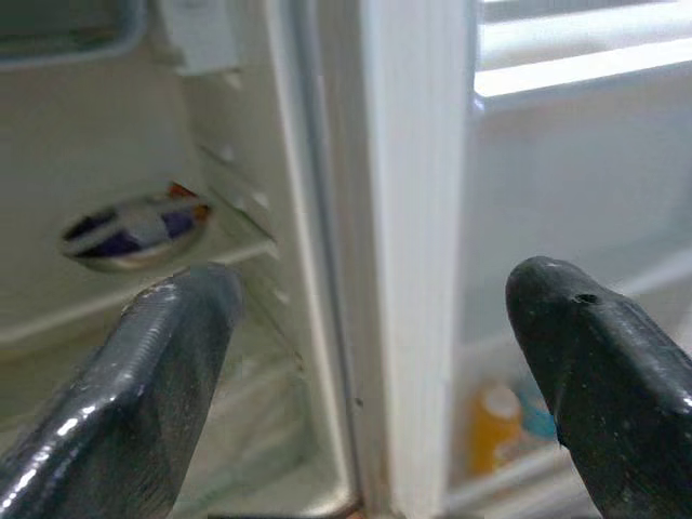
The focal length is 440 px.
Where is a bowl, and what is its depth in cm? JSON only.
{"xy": [135, 221], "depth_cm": 46.7}
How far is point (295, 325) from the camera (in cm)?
50.3
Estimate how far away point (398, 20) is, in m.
0.232
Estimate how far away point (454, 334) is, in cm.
33.9
